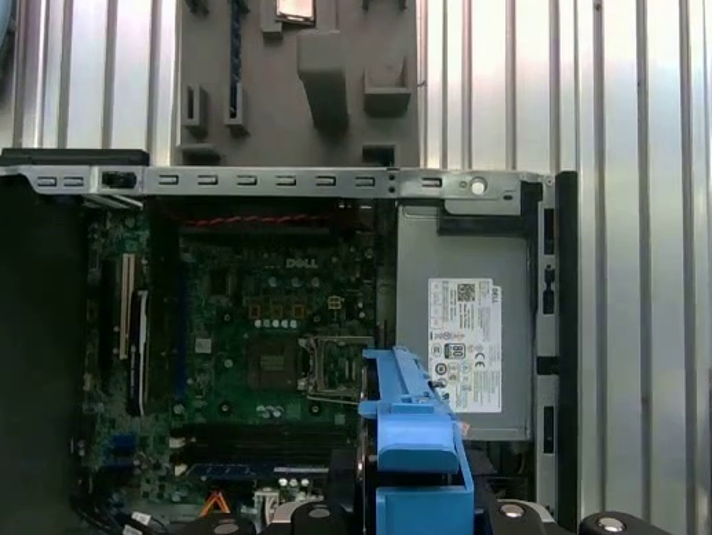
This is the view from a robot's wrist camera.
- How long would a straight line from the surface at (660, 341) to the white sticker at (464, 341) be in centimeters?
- ~26.0 centimetres
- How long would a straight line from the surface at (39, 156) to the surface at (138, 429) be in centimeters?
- ~23.4 centimetres
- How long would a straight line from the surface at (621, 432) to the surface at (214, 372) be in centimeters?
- ~35.5 centimetres
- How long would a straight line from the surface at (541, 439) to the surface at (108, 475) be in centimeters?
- ~34.3 centimetres
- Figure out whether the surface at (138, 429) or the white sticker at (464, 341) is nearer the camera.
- The white sticker at (464, 341) is closer to the camera.
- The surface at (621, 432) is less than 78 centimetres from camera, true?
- Yep
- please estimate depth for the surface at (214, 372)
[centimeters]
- It's roughly 45.7 centimetres from the lens.
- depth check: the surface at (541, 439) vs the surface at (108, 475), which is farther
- The surface at (108, 475), I'd say.
